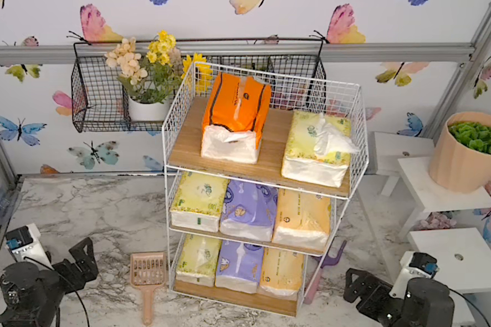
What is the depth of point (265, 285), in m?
0.949
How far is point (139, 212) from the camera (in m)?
1.151
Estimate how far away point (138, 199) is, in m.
1.179
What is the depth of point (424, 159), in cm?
93.2
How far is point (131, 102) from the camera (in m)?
0.925
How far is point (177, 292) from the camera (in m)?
0.984
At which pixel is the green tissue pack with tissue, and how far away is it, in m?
(318, 147), 0.630 m
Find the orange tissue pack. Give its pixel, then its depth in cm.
(235, 116), 64.8 cm
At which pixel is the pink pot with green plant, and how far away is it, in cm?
(470, 150), 79.0 cm
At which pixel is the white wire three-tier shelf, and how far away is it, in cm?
(263, 170), 67.6 cm
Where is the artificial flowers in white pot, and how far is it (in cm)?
(150, 86), 94.2 cm
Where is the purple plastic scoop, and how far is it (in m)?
(326, 260), 1.054 m
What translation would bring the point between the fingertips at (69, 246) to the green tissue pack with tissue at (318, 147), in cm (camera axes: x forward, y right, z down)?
-17.5, 42.7, -16.3
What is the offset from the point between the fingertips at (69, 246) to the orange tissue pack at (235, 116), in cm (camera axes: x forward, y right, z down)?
-15.8, 30.3, -21.3
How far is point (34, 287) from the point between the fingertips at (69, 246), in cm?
21.0
